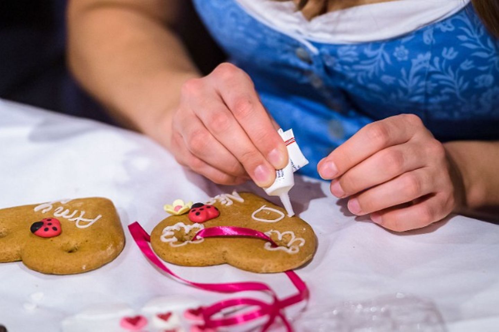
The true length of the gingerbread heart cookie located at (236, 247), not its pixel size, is 12 cm.
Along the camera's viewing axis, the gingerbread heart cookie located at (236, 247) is 65 cm out.
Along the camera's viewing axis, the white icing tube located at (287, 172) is 67 cm out.
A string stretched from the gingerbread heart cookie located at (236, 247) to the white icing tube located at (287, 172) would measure 7 cm.
